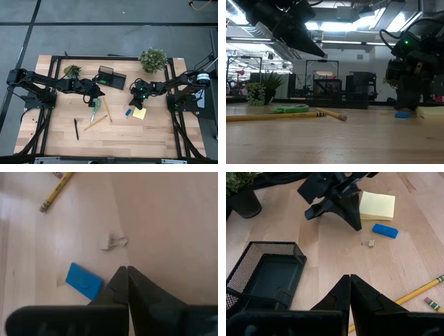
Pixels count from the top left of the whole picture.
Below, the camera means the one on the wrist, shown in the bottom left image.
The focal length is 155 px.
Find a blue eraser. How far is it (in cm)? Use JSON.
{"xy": [84, 280], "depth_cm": 14.1}
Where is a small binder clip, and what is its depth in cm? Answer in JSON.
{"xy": [113, 241], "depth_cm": 13.6}
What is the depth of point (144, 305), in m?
0.066
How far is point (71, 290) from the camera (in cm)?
15.5
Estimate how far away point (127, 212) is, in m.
0.134
